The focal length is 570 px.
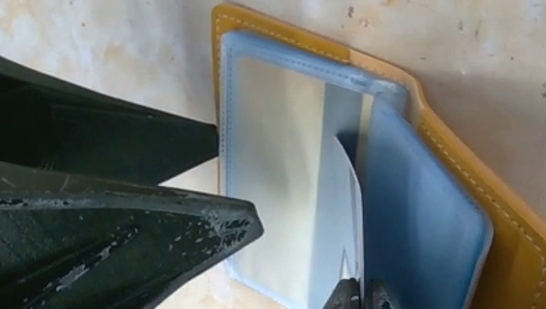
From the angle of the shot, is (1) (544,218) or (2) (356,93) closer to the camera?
(1) (544,218)

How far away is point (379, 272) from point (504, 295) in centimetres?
3.4

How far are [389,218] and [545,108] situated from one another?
47 millimetres

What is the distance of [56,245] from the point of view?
15.3 centimetres

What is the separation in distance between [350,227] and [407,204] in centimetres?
3.9

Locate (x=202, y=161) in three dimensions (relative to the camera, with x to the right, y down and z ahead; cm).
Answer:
(-2.5, 0.3, 21.8)

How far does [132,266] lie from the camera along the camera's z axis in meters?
0.163

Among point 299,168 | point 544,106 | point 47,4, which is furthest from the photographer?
point 47,4

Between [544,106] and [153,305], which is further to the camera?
[153,305]

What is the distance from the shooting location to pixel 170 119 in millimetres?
207

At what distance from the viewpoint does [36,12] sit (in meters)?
0.312

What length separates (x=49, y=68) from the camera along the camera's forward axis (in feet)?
1.057

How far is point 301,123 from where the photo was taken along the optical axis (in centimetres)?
18.0

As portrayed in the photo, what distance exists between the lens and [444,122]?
0.148 meters

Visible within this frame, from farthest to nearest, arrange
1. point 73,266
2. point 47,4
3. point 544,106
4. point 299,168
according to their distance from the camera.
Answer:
1. point 47,4
2. point 299,168
3. point 73,266
4. point 544,106

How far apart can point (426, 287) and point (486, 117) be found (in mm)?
46

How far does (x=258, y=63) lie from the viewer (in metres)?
0.188

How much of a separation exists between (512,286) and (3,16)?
313 millimetres

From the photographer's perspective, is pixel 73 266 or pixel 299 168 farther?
pixel 299 168

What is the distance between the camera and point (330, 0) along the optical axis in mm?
167

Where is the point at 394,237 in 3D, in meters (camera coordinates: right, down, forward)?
(0.031, 0.021, 0.142)

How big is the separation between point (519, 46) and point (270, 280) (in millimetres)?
132

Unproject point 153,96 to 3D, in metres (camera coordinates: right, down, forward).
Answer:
(-0.048, -0.024, 0.255)
